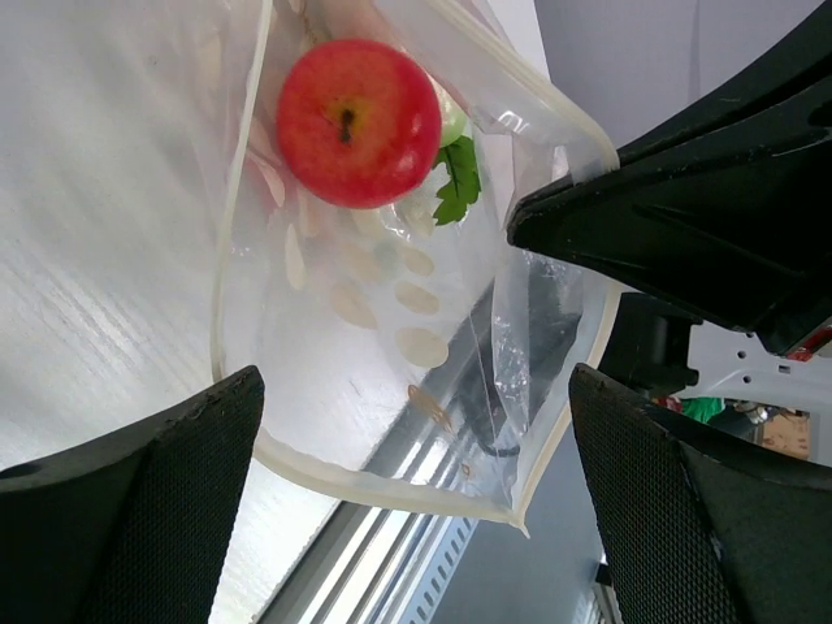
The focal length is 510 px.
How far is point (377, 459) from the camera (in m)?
0.335
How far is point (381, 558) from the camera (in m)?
0.339
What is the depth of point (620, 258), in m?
0.164
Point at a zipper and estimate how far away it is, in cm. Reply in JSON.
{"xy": [225, 235], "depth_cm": 24.1}
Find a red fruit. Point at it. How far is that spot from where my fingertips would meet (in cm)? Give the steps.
Where the fingertips would meet: at (414, 376), depth ≈ 14.9 cm
Red fruit: at (358, 120), depth ≈ 23.8 cm
Forward = object depth − fingertip depth = 23.8 − 14.9 = 8.9 cm
Right of the fingertips ≈ -2.7 cm
Down from the fingertips ≈ -11.0 cm
Distance = √(forward² + right² + down²) = √(8.9² + (-2.7)² + (-11.0)²) = 14.4 cm
